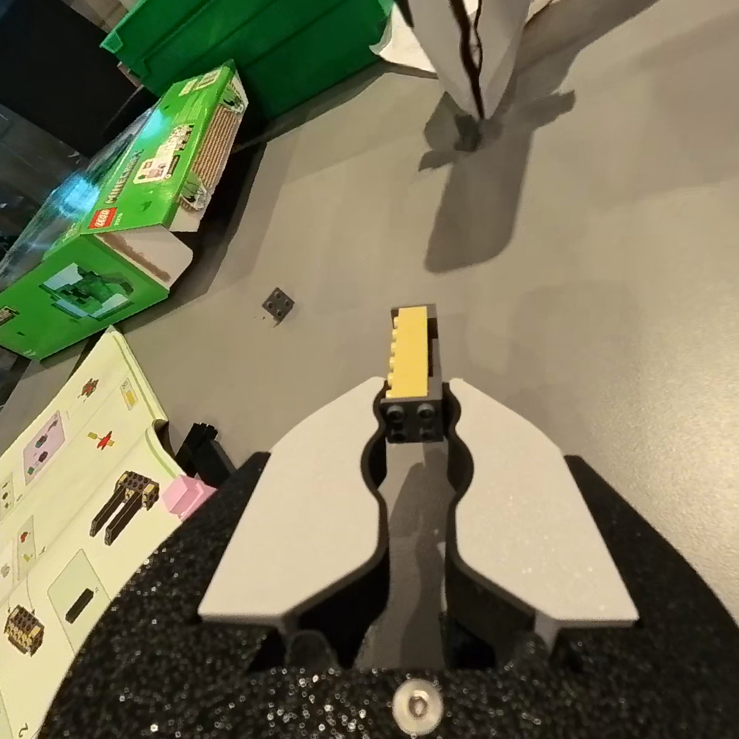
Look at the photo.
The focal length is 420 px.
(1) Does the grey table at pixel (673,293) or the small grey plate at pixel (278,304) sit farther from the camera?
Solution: The small grey plate is further away.
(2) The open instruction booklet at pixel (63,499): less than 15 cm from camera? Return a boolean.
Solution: false
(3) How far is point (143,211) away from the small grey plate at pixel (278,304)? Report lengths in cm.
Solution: About 15.4 cm apart.
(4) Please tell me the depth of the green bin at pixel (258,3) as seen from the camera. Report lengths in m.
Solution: 0.409 m or so.
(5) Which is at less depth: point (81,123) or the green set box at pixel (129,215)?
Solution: I'd say the green set box at pixel (129,215).
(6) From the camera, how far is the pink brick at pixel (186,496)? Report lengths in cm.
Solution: I'd estimate 18.6 cm.
